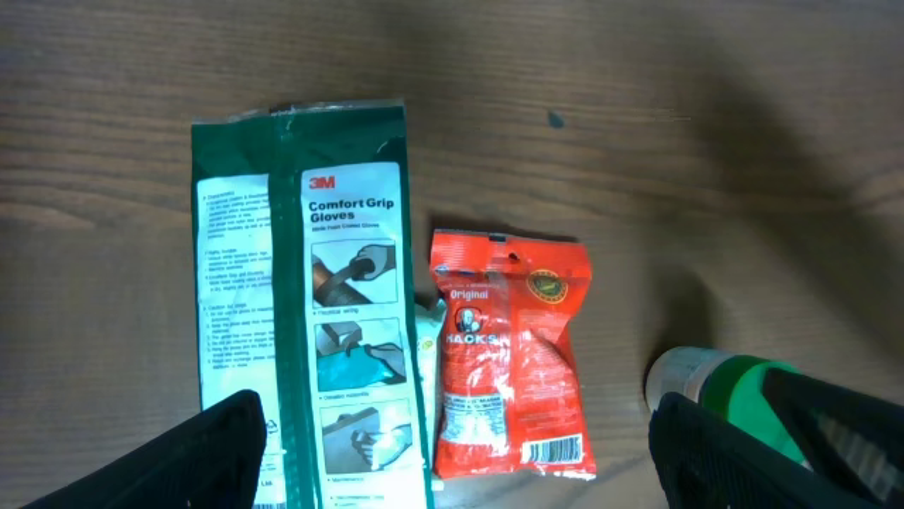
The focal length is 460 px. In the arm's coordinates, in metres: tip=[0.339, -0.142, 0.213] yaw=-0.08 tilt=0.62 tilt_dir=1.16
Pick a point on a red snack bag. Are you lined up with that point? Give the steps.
Red snack bag: at (513, 280)
Spot straight below the gripper: (383, 349)
Error right in the image: about 0.084 m
Error up in the image: about 0.043 m
Image right, in the arm's axes = (cos(yaw), sin(yaw)) = (cos(-0.08), sin(-0.08)) = (0.997, -0.080)
Image up, in the arm's axes = (-sin(yaw), cos(yaw)) = (0.080, 0.997)
Move = error right * image right + error up * image up = 0.084 * (0.997, -0.080) + 0.043 * (0.080, 0.997) = (0.087, 0.036) m
New position = tip + move = (0.339, -0.142) + (0.087, 0.036) = (0.426, -0.106) m
Length of the move = sqrt(0.087^2 + 0.036^2) = 0.094 m
Lined up (within 0.02 m)? 0.094 >= 0.02, so no
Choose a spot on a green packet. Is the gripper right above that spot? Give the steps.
Green packet: at (300, 168)
Spot straight below the gripper: (383, 349)
Error right in the image: about -0.054 m
Error up in the image: about 0.108 m
Image right, in the arm's axes = (cos(yaw), sin(yaw)) = (cos(-0.08), sin(-0.08)) = (0.997, -0.080)
Image up, in the arm's axes = (-sin(yaw), cos(yaw)) = (0.080, 0.997)
Move = error right * image right + error up * image up = -0.054 * (0.997, -0.080) + 0.108 * (0.080, 0.997) = (-0.045, 0.112) m
New position = tip + move = (0.339, -0.142) + (-0.045, 0.112) = (0.294, -0.030) m
Length of the move = sqrt((-0.045)^2 + 0.112^2) = 0.121 m
Lined up (within 0.02 m)? 0.121 >= 0.02, so no
